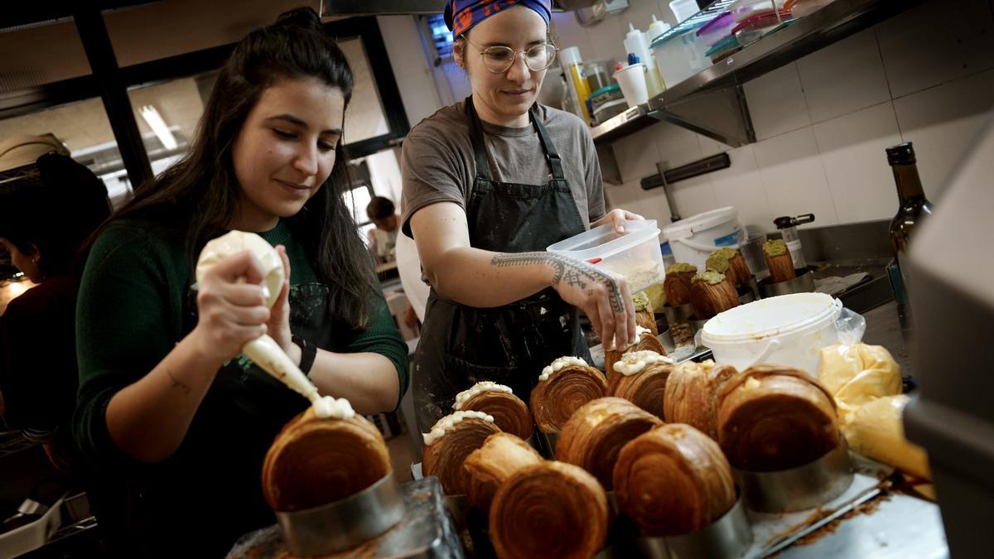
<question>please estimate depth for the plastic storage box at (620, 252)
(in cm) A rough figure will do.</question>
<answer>Its depth is about 127cm.</answer>
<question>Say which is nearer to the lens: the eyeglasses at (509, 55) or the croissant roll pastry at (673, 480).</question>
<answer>The croissant roll pastry, by the look of it.</answer>
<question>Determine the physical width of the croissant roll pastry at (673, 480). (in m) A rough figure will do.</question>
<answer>Just about 0.11m.</answer>
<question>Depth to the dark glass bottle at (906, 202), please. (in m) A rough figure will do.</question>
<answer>Approximately 1.14m.</answer>
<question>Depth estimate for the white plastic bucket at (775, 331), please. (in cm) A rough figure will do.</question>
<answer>That's 99cm.</answer>
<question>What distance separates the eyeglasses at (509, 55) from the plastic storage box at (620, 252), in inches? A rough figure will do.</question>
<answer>Somewhere around 17in.</answer>
